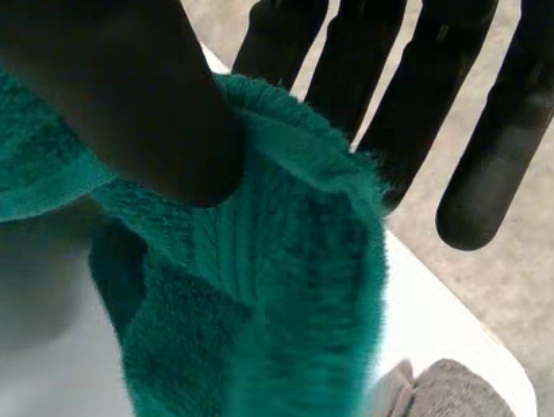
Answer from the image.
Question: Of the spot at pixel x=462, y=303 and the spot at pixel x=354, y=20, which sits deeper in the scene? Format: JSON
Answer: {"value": "spot at pixel x=462, y=303"}

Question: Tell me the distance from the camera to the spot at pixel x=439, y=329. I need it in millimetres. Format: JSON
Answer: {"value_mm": 568}

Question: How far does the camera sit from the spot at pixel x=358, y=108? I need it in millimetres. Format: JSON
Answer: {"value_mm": 143}

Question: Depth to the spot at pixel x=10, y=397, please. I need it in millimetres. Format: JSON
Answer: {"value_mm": 246}

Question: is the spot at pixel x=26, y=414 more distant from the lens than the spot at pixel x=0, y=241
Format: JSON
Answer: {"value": false}

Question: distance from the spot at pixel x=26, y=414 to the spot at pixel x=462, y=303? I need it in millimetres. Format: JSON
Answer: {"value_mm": 546}

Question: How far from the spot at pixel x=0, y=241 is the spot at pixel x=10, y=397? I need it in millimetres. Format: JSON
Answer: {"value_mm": 94}

